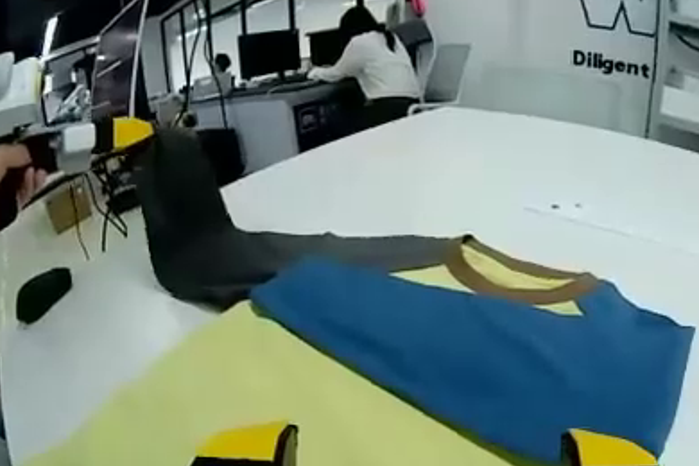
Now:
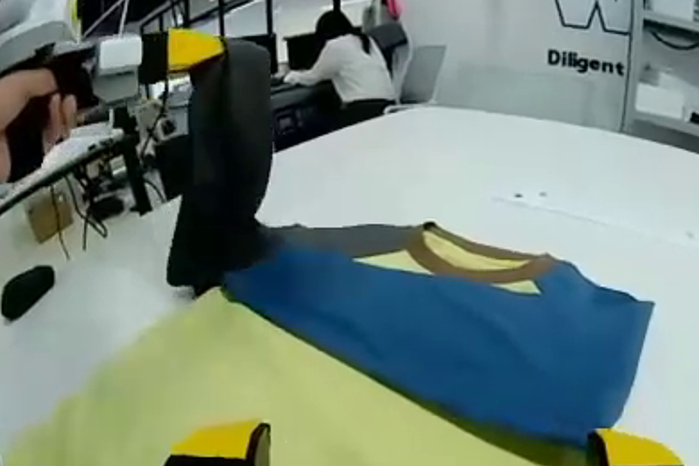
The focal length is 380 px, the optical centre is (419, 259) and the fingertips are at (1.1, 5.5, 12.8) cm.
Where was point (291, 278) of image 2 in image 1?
[322, 293]
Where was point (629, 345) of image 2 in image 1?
[672, 371]
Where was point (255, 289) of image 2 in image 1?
[284, 304]
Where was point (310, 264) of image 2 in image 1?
[343, 278]
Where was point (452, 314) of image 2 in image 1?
[490, 335]
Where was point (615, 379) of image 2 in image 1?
[658, 406]
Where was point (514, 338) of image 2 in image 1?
[554, 361]
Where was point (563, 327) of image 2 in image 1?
[605, 350]
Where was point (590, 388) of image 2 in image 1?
[632, 414]
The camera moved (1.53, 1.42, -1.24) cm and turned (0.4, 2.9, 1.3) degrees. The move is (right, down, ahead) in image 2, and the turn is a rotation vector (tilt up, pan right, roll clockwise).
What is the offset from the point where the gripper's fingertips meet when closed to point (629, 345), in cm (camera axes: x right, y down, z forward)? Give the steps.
Same point in image 1: (672, 371)
Lens distortion: too large to triangulate
Estimated depth: about 22.1 cm
Right of the camera: about 14.0 cm
Down from the camera: about 5.7 cm
Offset = (right, down, depth) - fingertips = (14.0, 5.7, 22.1) - (1.1, 5.5, 12.8) = (12.9, 0.2, 9.3) cm
Between the fingers? no
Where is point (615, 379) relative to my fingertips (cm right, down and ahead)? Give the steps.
Same point in image 1: (658, 406)
Lens distortion: too large to triangulate
Estimated depth: about 19.8 cm
Right of the camera: about 11.7 cm
Down from the camera: about 7.1 cm
Offset = (right, down, depth) - fingertips = (11.7, 7.1, 19.8) - (1.1, 5.5, 12.8) = (10.6, 1.6, 7.0) cm
Between the fingers? no
